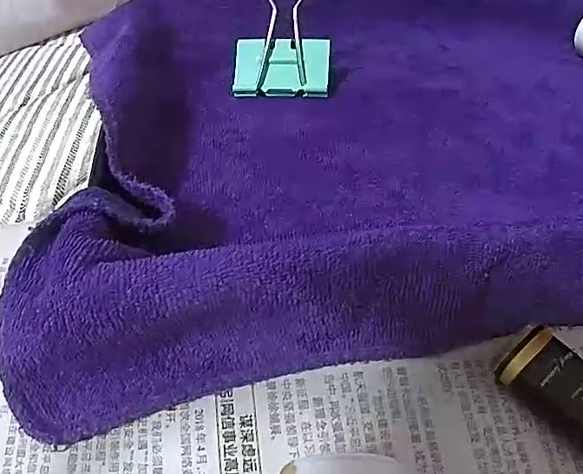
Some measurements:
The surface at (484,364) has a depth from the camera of 14.1 centimetres.
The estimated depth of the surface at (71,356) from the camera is 12.0 centimetres.
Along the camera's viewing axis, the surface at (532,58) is 27.0 centimetres out.
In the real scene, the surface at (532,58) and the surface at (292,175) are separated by 17.4 centimetres, point to point.
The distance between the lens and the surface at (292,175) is 19.2 centimetres.
